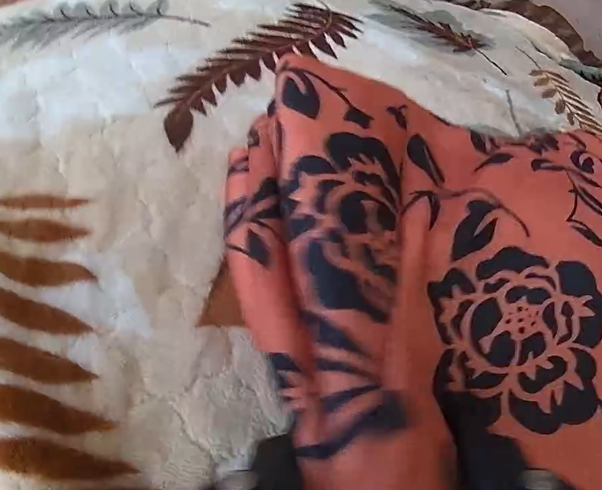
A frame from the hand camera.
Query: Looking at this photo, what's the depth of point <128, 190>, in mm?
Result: 167 mm or so.
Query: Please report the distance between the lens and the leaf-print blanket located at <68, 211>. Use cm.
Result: Roughly 15.2 cm from the viewpoint.
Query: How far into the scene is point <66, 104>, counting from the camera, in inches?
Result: Around 7.3 in.
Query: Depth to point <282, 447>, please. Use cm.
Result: Approximately 9.3 cm.
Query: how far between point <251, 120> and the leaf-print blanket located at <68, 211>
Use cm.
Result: That's roughly 10.5 cm.
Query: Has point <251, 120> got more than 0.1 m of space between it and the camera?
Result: yes
